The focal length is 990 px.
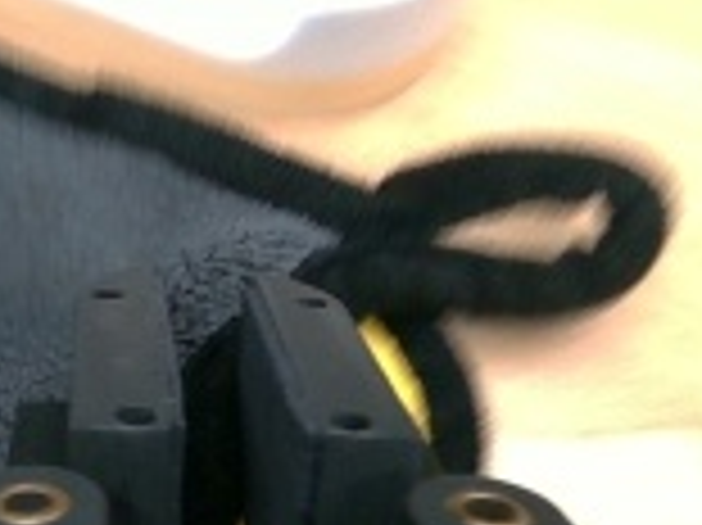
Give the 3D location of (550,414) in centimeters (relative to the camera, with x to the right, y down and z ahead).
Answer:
(2.6, 2.1, 14.4)

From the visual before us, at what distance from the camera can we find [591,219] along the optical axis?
157mm

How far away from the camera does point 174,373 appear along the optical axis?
0.271ft

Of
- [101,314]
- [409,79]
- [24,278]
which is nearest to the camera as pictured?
[101,314]

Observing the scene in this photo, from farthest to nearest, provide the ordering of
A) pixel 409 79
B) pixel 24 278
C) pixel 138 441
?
pixel 409 79
pixel 24 278
pixel 138 441

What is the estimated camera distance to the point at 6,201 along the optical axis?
0.418 feet

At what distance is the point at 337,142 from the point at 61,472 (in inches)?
4.02

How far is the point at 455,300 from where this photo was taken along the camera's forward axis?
136 millimetres

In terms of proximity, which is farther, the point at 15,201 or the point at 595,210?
the point at 595,210

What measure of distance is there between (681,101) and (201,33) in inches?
3.41

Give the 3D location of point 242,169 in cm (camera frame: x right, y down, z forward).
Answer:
(-1.6, -1.4, 14.6)

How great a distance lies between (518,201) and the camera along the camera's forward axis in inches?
6.04

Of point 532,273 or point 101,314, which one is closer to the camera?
point 101,314

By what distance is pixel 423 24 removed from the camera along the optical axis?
158 millimetres

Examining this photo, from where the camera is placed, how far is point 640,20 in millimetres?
197

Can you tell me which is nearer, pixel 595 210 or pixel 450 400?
pixel 450 400

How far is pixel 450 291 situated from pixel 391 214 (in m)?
0.02

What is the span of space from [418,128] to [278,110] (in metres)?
0.02

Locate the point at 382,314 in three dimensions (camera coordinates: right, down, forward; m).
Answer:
(0.003, 0.007, 0.128)

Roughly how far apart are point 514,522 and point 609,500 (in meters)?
0.07

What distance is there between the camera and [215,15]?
0.15m

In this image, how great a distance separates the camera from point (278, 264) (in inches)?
5.12

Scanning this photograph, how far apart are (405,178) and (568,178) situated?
0.02 meters
